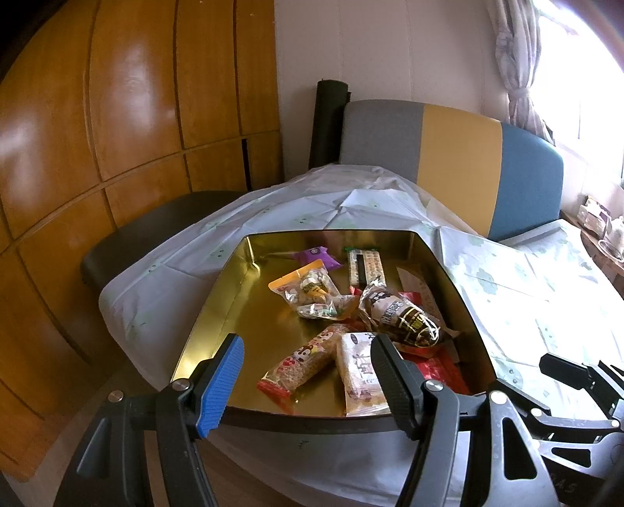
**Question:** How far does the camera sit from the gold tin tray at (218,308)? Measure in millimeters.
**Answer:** About 272 millimeters.

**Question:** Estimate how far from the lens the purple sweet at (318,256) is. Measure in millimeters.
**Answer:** I'd say 326 millimeters.

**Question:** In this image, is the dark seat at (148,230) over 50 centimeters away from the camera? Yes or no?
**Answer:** Yes

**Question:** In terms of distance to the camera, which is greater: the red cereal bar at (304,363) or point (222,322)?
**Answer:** It would be point (222,322).

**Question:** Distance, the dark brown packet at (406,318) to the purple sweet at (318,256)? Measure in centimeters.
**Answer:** My estimate is 15.3 centimeters.

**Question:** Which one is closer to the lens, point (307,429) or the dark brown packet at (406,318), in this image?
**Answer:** I'd say point (307,429).

